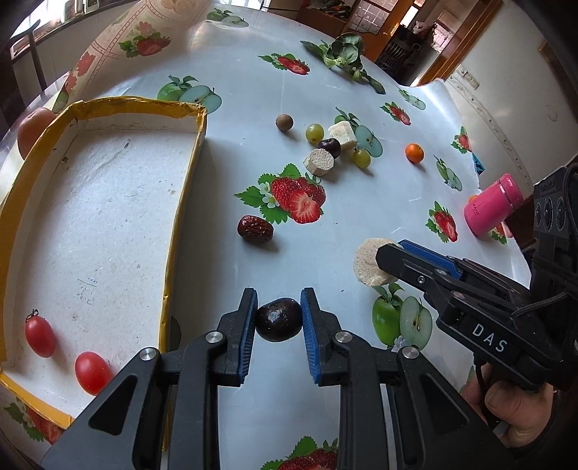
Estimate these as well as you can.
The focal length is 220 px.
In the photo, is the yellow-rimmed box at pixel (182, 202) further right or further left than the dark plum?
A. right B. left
B
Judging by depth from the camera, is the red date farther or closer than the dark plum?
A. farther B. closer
A
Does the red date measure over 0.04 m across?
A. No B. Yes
A
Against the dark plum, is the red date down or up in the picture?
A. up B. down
A
